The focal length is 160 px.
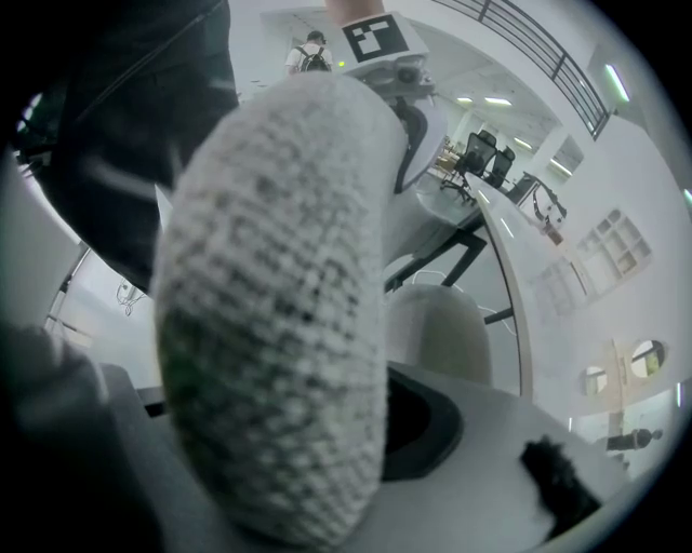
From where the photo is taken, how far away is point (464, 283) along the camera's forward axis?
47.34 inches

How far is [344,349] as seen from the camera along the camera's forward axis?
0.092 meters

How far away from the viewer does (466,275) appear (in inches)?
49.55

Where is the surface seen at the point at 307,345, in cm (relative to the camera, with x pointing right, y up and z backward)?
(-2.5, -4.2, -9.1)

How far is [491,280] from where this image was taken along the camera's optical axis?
1.319 m

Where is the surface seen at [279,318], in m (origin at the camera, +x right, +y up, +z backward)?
(-0.042, -0.025, -0.091)

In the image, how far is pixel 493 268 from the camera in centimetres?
143.3

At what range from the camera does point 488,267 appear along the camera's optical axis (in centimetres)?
141.9

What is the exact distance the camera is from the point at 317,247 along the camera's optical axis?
89mm

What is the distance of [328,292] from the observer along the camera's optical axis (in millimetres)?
88

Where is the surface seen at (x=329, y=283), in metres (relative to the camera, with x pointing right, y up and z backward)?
(-0.011, -0.004, -0.088)

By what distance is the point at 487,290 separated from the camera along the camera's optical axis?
1.224 m
